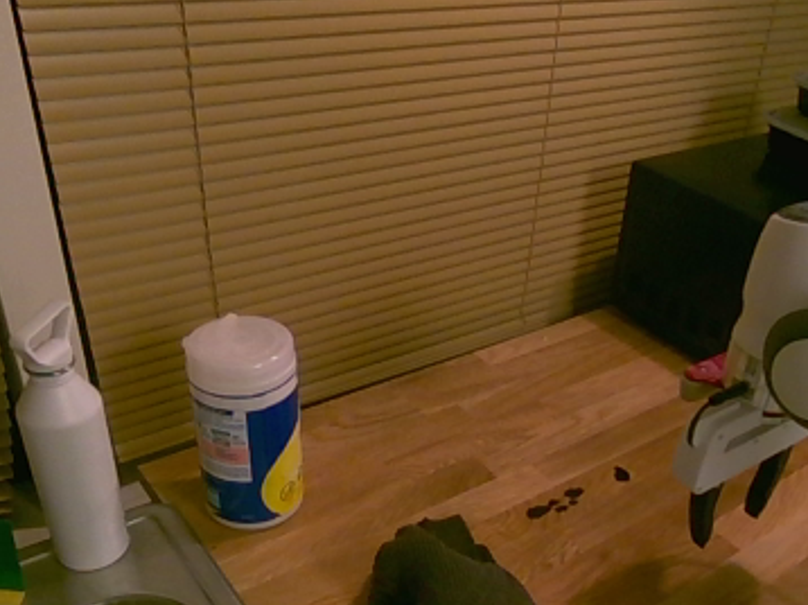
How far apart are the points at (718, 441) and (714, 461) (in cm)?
2.3
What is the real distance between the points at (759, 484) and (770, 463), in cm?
3.1
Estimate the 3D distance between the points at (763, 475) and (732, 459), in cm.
12.2
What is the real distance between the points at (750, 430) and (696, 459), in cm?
6.4
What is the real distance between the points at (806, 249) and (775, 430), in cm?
19.7
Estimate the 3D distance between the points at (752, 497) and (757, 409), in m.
0.17
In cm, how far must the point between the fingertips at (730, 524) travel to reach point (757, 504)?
4.1
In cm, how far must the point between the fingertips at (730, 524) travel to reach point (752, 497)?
4.2
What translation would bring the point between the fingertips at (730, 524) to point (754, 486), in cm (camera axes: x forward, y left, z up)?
1.0, -2.9, 3.8
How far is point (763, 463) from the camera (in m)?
0.92
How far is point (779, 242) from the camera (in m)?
0.73
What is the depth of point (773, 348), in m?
0.68
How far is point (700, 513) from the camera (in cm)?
87.8
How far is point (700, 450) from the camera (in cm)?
79.3
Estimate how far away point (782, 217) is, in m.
0.74
